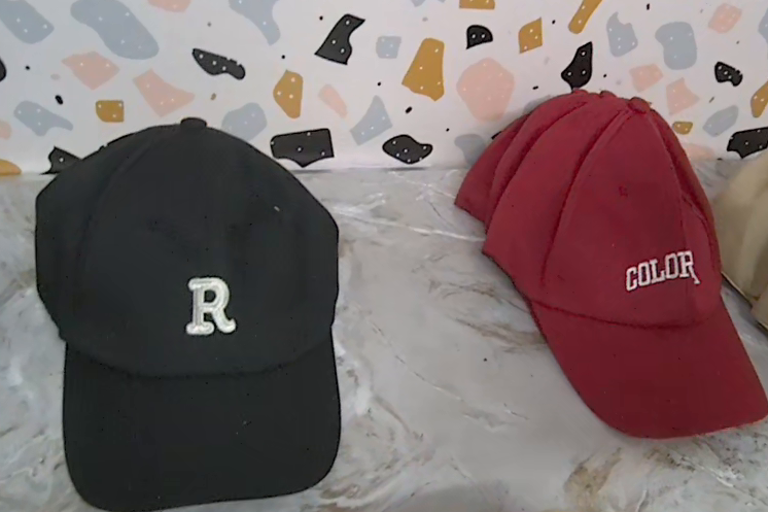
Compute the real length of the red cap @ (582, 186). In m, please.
0.263 m.
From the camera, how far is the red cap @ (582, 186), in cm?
49.6 cm.
